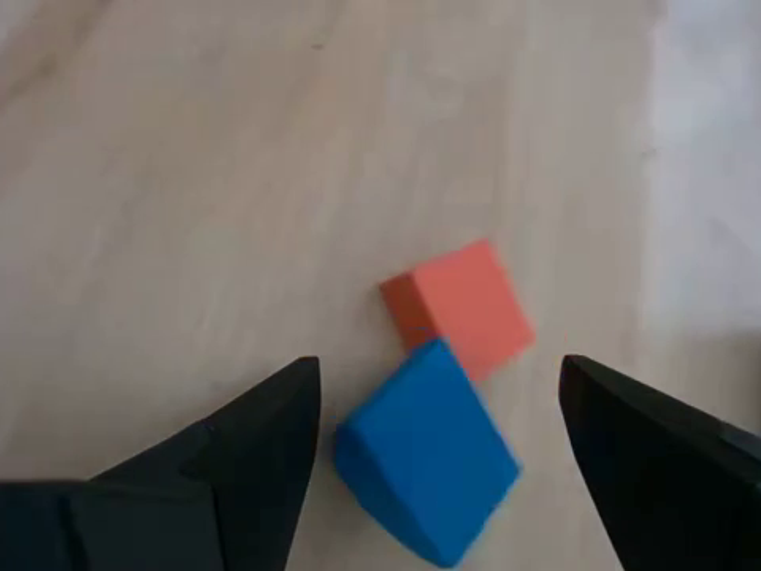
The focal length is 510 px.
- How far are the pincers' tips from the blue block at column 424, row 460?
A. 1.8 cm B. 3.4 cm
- A
